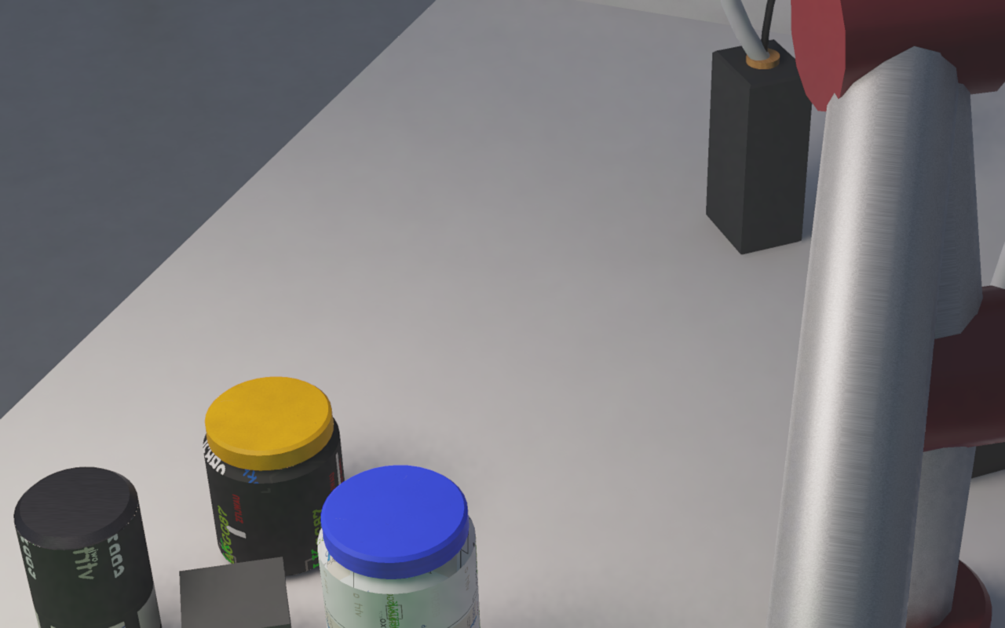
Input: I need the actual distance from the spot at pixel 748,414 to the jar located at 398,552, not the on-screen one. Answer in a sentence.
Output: The segment joining the spot at pixel 748,414 and the jar located at 398,552 has a length of 380 millimetres.
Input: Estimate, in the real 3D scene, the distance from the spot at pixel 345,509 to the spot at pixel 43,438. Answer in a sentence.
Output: The real-world distance between the spot at pixel 345,509 and the spot at pixel 43,438 is approximately 360 millimetres.
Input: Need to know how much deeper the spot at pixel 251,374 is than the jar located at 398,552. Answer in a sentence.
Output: In this image, the spot at pixel 251,374 is behind the jar located at 398,552 by roughly 361 millimetres.
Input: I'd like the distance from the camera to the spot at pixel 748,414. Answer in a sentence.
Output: The spot at pixel 748,414 has a depth from the camera of 1236 millimetres.
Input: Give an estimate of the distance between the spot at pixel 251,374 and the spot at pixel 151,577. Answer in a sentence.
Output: The actual distance between the spot at pixel 251,374 and the spot at pixel 151,577 is close to 279 millimetres.
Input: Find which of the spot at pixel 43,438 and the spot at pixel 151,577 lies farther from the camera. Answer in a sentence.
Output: Given the spot at pixel 43,438 and the spot at pixel 151,577, the farther one from the lens is the spot at pixel 43,438.
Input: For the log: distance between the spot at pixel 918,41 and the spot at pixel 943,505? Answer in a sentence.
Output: The Euclidean distance from the spot at pixel 918,41 to the spot at pixel 943,505 measures 246 millimetres.
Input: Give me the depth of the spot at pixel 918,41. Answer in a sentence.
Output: The spot at pixel 918,41 lies at roughly 884 millimetres from the camera.
